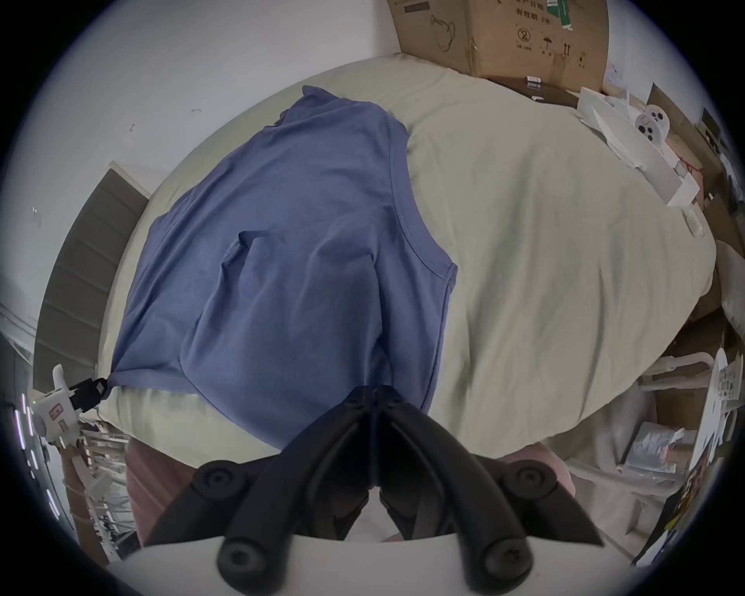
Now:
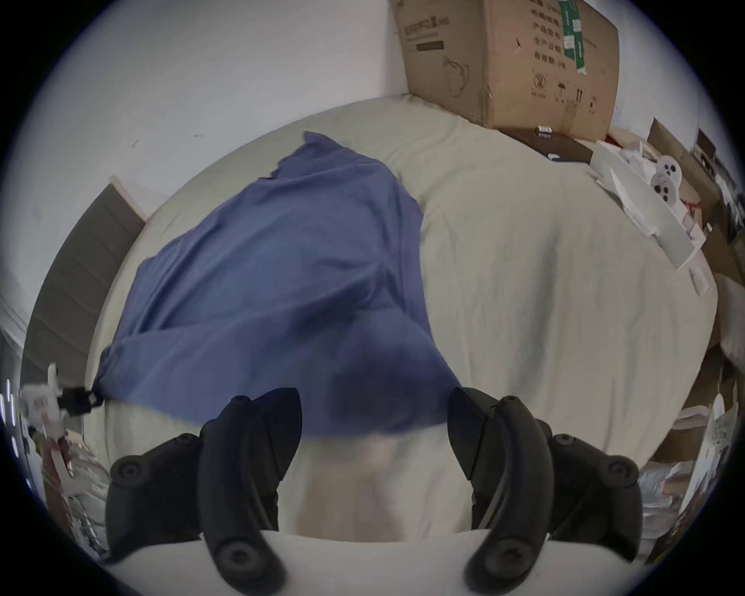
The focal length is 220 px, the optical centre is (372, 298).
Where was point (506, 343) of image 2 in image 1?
[484, 214]
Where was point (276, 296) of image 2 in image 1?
[284, 203]
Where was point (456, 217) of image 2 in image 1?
[438, 135]
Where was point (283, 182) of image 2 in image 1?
[287, 126]
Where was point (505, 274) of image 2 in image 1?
[481, 170]
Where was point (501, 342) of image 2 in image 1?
[479, 214]
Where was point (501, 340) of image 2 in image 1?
[478, 212]
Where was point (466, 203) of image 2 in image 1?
[448, 126]
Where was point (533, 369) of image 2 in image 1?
[512, 235]
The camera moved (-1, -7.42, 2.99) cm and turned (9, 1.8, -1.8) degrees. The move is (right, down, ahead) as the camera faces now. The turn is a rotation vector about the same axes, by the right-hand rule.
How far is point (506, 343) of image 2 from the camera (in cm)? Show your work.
In image 1: (484, 214)
Lens distortion: too large to triangulate
Estimated depth ≈ 14.2 cm
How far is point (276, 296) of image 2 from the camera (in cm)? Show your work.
In image 1: (284, 203)
Lens distortion: too large to triangulate
Estimated depth ≈ 20.6 cm
